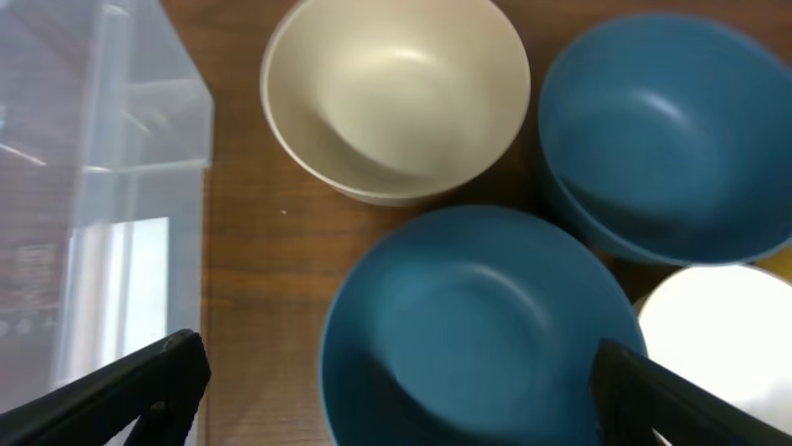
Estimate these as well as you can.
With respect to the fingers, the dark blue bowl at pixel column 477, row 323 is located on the right.
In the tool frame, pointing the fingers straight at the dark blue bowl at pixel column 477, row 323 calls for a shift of 0.056 m to the right and 0.103 m down.
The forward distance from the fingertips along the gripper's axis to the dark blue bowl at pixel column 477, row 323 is 0.145 m.
